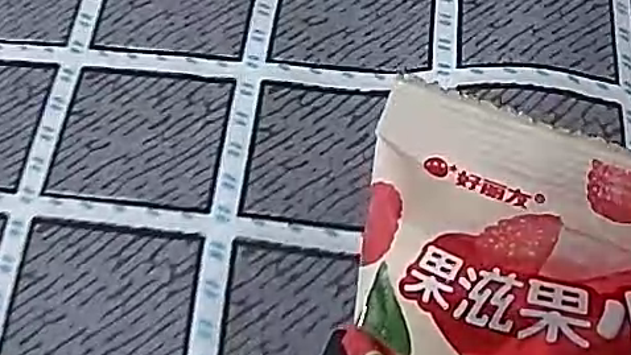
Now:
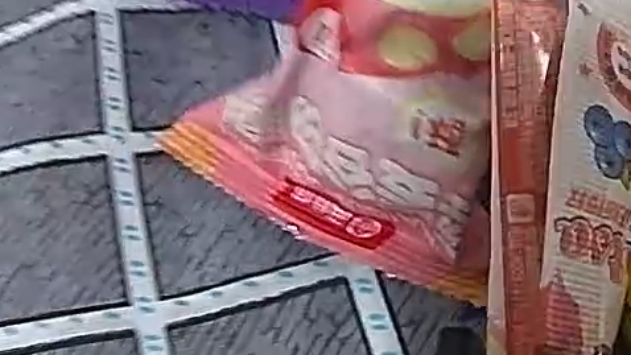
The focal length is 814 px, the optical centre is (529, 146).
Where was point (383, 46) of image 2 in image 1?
out of view
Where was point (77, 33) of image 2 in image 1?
out of view
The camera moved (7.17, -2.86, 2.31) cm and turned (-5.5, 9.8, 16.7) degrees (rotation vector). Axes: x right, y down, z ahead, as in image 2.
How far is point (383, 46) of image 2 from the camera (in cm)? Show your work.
Match in image 1: out of view, so can't triangulate
Depth ≈ 11.8 cm
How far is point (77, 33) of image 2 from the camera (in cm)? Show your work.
Match in image 1: out of view, so can't triangulate
Depth ≈ 16.7 cm
